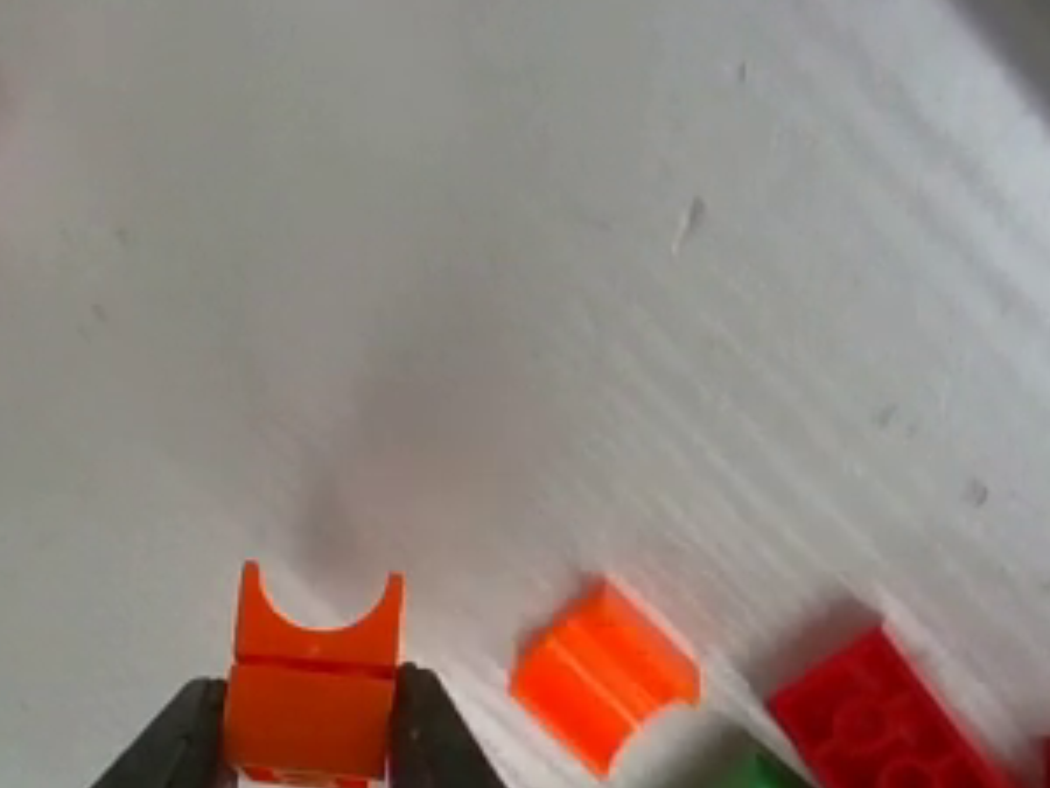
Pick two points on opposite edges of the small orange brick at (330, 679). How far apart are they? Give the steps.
Physical size ≈ 1.6 cm
Endpoints: (232, 668), (392, 687)
Size in the image = sqrt((392 - 232)^2 + (687 - 668)^2) = 161 px
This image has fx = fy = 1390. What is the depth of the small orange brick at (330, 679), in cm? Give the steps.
Distance from the camera = focal length * physical size / size in the image = 1390 * 1.6 / 161 = 13.8 cm
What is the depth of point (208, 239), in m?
0.16
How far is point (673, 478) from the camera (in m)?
0.16
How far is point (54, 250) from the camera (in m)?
0.17
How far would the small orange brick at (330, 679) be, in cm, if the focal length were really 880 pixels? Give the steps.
Distance from the camera = focal length * physical size / size in the image = 880 * 1.6 / 161 = 8.7 cm
